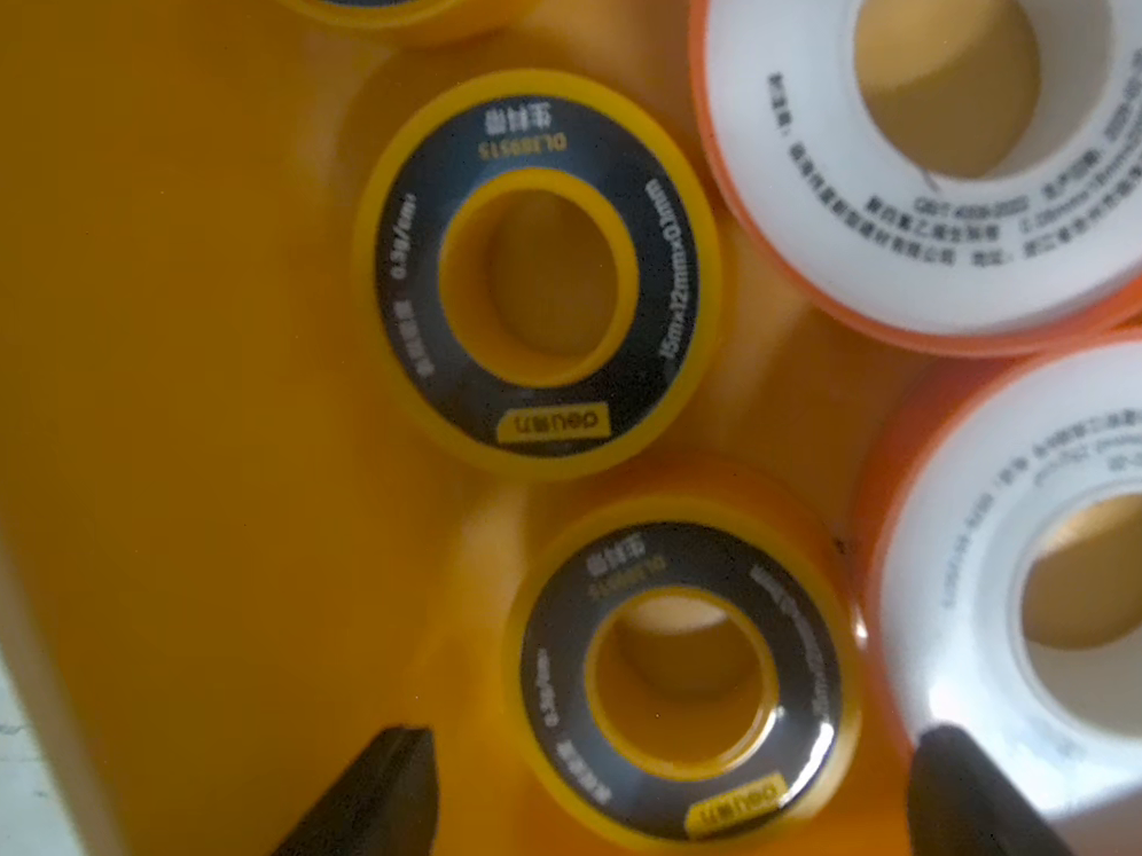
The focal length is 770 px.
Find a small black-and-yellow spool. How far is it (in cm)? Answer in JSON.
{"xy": [524, 136], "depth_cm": 10.5}
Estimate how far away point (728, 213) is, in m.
0.120
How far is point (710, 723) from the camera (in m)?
0.116
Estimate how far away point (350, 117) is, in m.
0.124
